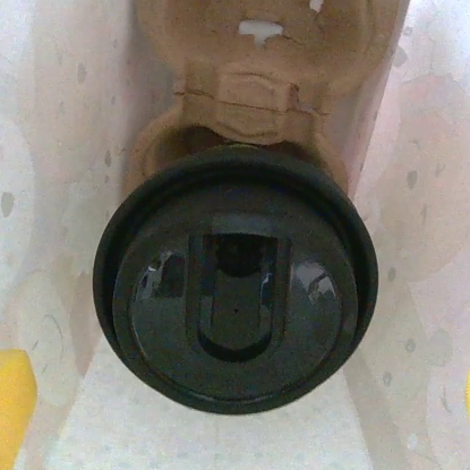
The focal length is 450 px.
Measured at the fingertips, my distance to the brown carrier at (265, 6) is 19 centimetres.
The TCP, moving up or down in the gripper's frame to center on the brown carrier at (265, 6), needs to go 7 centimetres up.
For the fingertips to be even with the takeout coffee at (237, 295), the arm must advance 3 centimetres.
